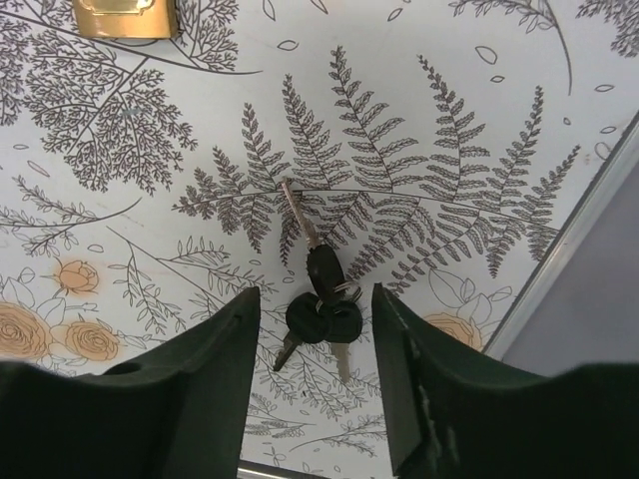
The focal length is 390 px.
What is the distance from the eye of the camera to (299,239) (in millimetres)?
167

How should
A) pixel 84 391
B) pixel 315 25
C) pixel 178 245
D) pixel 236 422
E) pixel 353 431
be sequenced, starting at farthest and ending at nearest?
pixel 353 431, pixel 178 245, pixel 315 25, pixel 236 422, pixel 84 391

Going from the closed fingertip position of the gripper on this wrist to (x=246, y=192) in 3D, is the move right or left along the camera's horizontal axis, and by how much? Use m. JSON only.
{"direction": "left", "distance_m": 0.028}

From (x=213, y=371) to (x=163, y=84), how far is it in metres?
0.11

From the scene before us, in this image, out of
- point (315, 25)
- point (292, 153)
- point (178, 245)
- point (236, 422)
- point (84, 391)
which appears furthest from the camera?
point (178, 245)

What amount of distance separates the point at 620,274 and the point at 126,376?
0.628 feet

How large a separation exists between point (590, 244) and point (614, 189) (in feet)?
0.08

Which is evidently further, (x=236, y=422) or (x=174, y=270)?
(x=174, y=270)

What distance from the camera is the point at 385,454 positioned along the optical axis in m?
0.23

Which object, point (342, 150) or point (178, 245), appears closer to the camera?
point (342, 150)

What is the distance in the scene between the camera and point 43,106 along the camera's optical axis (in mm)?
145

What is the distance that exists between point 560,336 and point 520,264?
49 millimetres

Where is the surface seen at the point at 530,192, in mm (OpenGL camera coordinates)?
(83, 20, -154)

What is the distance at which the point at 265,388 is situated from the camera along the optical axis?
211 mm

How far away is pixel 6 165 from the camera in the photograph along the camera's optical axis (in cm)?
15.6

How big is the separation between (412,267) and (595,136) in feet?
0.28

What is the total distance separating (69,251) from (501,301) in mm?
197

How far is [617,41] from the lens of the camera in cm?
12.8

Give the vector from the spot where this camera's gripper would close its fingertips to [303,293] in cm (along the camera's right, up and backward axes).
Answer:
(-0.6, -0.4, -3.0)

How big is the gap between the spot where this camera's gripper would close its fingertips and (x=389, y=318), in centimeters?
4.4

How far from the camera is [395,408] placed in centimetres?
10.2

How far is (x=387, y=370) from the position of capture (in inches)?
4.46

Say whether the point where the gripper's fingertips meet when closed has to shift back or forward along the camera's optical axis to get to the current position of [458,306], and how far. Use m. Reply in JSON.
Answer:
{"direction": "forward", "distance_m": 0.032}

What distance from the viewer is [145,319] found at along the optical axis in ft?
0.63

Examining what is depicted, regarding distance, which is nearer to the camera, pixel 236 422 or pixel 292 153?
pixel 236 422

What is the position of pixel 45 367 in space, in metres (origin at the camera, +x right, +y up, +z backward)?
(-0.148, -0.067, -0.209)

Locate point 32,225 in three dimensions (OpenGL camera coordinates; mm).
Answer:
(-125, 8, -168)
